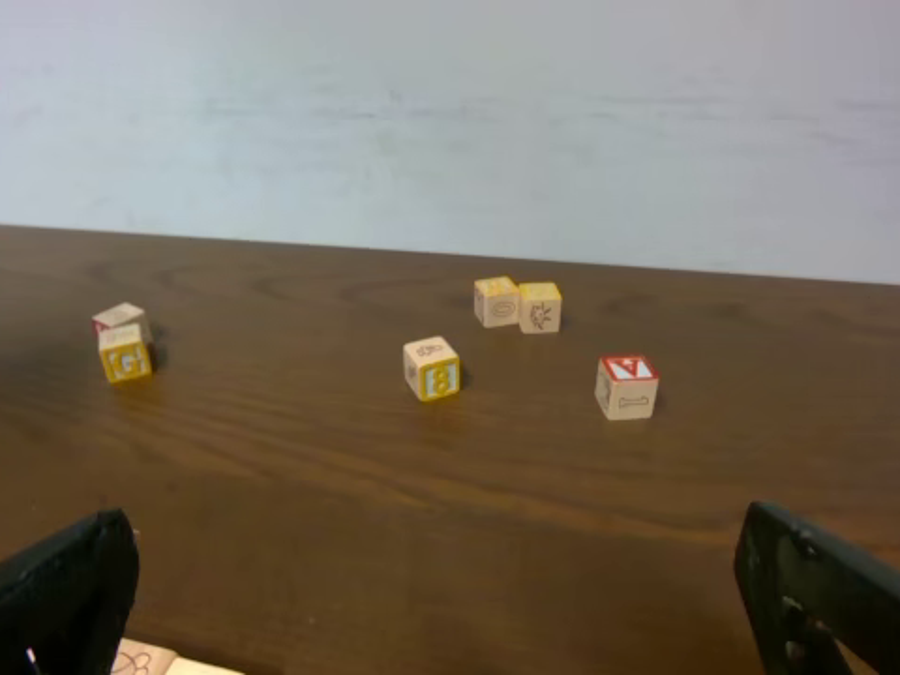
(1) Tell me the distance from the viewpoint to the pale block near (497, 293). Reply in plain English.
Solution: From where the picture was taken, the pale block near (497, 293) is about 48.2 centimetres away.
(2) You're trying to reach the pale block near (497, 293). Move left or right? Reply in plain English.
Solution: With respect to the fingers, the pale block near (497, 293) is located on the right.
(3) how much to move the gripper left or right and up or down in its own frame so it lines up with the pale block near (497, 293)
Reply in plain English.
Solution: The alignment correction needed for the pale block near (497, 293) in the gripper's frame is 5.6 centimetres right and 9.9 centimetres down.
